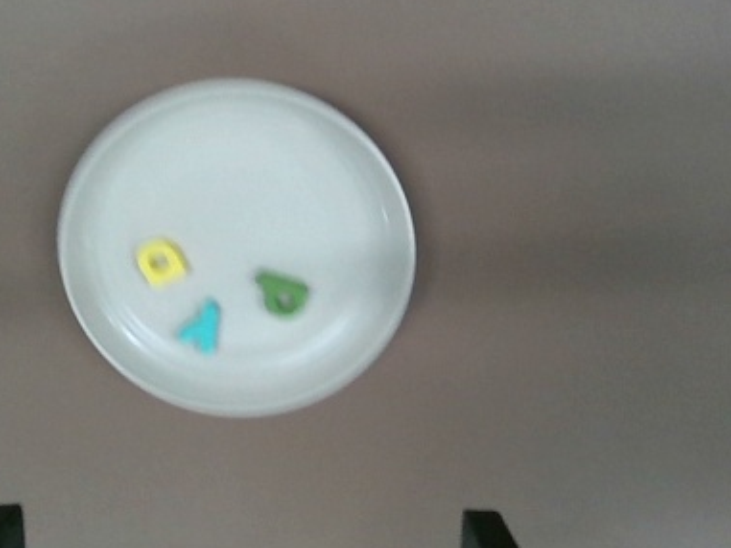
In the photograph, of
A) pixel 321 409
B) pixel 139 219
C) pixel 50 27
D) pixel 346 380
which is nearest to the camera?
pixel 50 27

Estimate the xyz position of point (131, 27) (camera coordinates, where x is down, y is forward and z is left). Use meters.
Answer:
(-0.131, 0.380, 0.124)

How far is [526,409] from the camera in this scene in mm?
490

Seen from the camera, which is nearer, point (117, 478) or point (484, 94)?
point (484, 94)

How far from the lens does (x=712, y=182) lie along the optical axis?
0.44 metres

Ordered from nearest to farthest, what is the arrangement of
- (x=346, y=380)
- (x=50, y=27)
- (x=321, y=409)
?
(x=50, y=27), (x=346, y=380), (x=321, y=409)

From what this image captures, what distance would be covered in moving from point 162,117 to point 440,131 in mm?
152

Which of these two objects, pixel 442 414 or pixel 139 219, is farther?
pixel 442 414

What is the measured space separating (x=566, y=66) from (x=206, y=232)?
0.22 metres

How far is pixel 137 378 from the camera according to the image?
1.414ft

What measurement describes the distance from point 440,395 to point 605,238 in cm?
13.9

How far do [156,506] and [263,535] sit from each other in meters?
0.08

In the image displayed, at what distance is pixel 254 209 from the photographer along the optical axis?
1.381 ft

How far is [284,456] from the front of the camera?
0.49m

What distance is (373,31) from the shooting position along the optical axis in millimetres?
393

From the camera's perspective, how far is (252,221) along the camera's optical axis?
1.389ft

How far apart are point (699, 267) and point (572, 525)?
199mm

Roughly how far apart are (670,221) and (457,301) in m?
0.13

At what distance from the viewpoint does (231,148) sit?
0.41 meters

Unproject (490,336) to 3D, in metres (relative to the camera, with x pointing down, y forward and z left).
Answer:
(0.038, 0.469, -0.076)

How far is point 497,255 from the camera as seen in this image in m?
0.45

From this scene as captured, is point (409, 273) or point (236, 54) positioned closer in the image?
point (236, 54)

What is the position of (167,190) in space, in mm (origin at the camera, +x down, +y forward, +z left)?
(-47, 411, 112)
